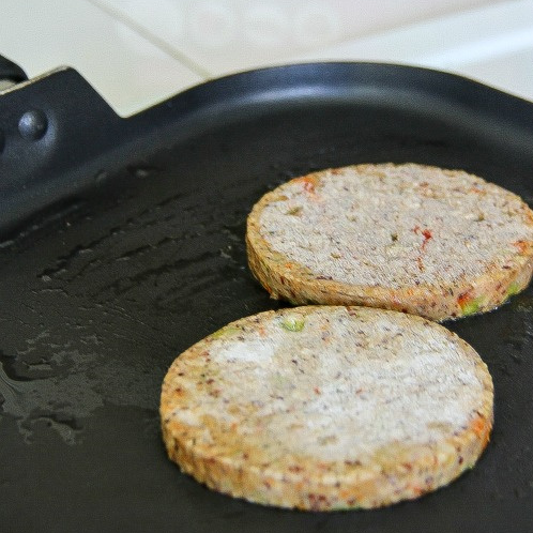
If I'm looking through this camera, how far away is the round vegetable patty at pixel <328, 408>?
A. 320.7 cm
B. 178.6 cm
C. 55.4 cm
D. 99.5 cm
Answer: C
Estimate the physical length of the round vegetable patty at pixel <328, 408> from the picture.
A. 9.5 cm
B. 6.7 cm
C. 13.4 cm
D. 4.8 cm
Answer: A
